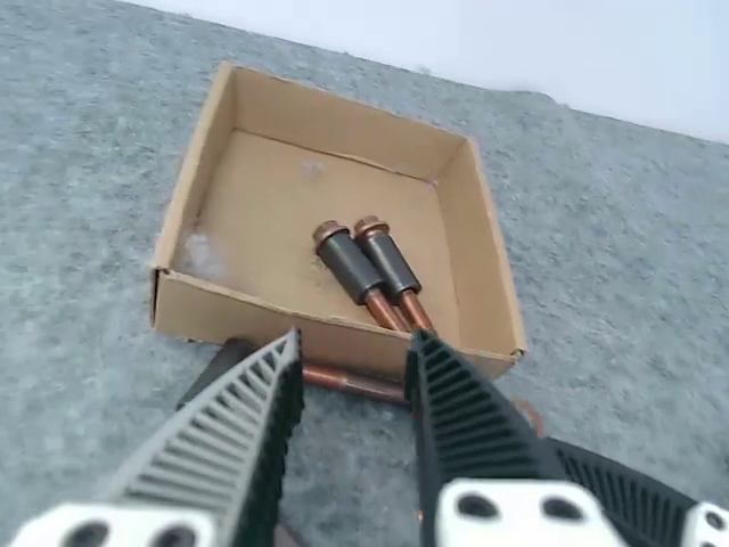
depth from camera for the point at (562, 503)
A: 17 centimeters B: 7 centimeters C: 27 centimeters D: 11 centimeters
B: 7 centimeters
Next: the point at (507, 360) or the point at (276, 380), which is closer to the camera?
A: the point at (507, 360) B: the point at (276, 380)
B: the point at (276, 380)
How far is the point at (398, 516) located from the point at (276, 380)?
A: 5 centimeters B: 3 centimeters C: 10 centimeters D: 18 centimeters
C: 10 centimeters
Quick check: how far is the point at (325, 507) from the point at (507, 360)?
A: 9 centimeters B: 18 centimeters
A: 9 centimeters
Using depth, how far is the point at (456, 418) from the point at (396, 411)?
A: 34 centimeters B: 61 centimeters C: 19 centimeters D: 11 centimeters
D: 11 centimeters
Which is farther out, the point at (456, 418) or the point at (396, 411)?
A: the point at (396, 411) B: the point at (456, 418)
A: the point at (396, 411)
